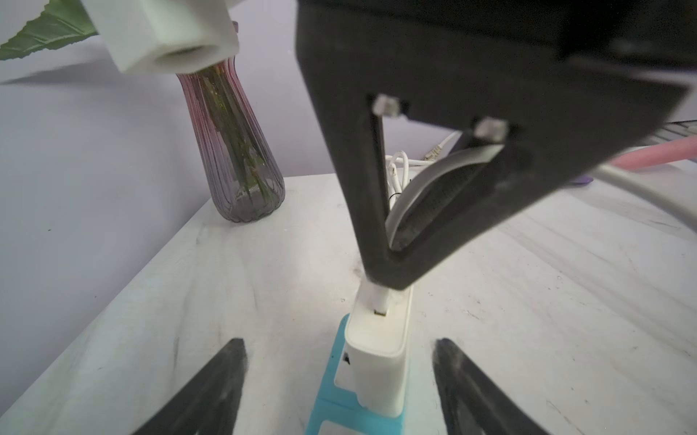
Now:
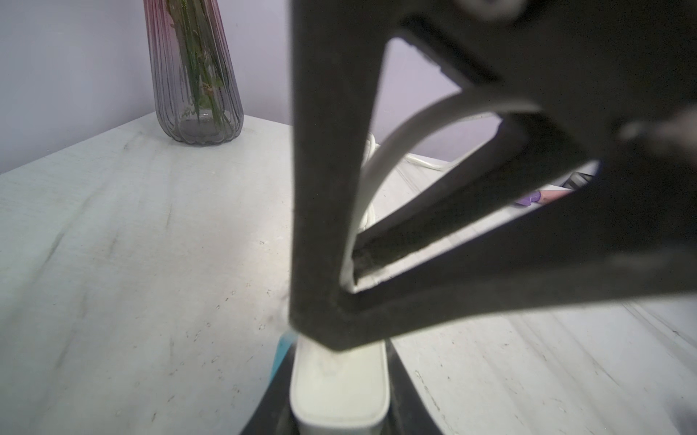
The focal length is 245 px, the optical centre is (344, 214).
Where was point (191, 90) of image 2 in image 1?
[240, 175]
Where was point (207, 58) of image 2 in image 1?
[247, 144]
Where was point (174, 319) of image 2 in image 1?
[295, 398]
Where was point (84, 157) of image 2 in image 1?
[169, 261]
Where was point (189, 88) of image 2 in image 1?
[238, 175]
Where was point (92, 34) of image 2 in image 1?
[153, 156]
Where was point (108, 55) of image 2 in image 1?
[166, 168]
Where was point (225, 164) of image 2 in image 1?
[283, 231]
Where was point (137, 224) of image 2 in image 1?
[231, 312]
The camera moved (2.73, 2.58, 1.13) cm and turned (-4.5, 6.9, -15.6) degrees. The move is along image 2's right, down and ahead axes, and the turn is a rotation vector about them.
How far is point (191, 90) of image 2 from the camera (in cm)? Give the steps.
Same point in image 1: (240, 175)
Lens distortion: small, but non-square pixels can throw off triangulation
Depth ≈ 29.3 cm
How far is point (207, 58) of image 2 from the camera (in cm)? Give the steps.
Same point in image 1: (247, 144)
Lens distortion: small, but non-square pixels can throw off triangulation
Depth ≈ 28.2 cm
